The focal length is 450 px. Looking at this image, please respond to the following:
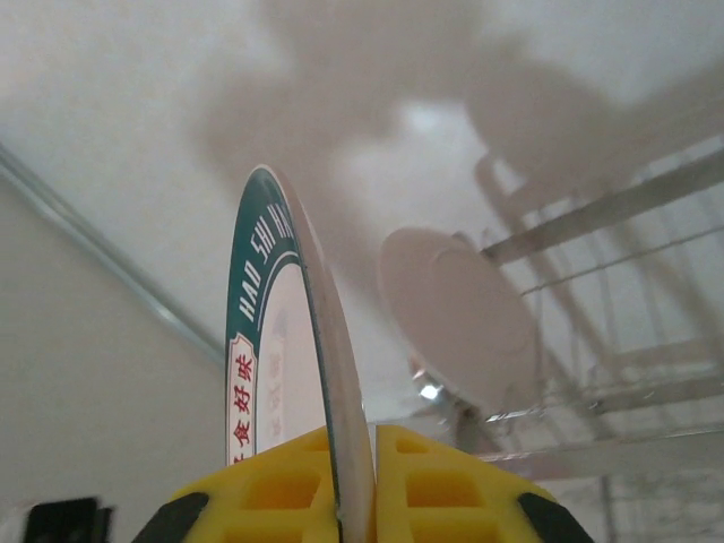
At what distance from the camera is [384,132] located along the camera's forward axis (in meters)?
0.50

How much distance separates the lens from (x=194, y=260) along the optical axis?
0.79m

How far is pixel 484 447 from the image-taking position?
12.29 inches

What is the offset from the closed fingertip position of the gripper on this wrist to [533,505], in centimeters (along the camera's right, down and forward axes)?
(2.3, -0.5, -3.3)

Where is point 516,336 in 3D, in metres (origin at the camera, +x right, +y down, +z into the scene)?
(0.124, 0.049, 0.356)

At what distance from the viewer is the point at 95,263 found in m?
0.86

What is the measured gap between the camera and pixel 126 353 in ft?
2.78

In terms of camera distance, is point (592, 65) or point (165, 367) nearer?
point (592, 65)

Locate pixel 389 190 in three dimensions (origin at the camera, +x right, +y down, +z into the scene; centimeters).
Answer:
(3.5, -10.5, 55.5)

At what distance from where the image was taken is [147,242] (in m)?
0.80

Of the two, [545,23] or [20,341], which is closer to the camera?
[545,23]

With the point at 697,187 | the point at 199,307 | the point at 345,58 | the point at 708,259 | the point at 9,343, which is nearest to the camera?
the point at 697,187

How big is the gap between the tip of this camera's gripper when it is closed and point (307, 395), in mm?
61

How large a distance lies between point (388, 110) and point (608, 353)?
1.505 ft

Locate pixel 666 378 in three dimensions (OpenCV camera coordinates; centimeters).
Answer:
(42.7, 14.4, 61.7)

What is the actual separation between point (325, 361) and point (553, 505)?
0.122ft

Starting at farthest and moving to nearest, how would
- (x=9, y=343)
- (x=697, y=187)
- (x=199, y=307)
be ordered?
(x=199, y=307) > (x=9, y=343) > (x=697, y=187)

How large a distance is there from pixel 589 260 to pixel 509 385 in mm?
291

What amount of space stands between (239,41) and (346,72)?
0.410ft

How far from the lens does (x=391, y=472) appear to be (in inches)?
2.74

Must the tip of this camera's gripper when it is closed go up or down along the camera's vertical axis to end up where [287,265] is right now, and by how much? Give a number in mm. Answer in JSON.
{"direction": "up", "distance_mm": 39}

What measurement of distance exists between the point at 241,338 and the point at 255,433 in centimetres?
4.2

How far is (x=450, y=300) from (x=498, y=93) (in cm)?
23.1

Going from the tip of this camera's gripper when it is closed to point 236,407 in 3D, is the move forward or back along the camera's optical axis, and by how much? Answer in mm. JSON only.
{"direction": "forward", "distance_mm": 114}

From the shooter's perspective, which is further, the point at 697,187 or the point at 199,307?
the point at 199,307

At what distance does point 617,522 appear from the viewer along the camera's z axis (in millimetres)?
535

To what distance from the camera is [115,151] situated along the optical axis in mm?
662
